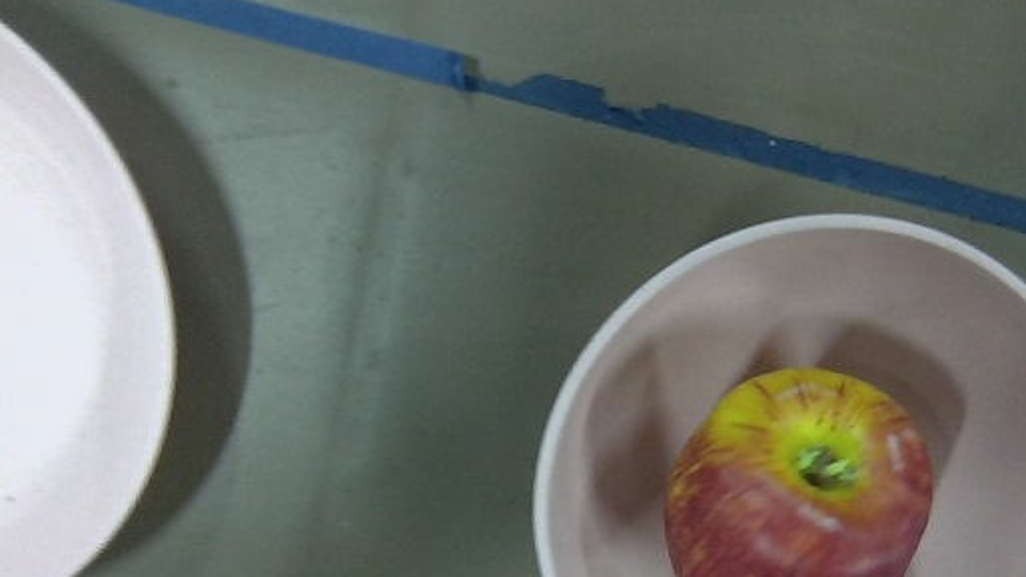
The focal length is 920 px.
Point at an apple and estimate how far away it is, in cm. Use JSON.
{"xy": [797, 508], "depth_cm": 24.3}
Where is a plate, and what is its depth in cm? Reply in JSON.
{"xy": [78, 320], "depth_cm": 28.2}
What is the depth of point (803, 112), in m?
0.28
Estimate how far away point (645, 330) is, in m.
0.26
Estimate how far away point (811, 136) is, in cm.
28.5
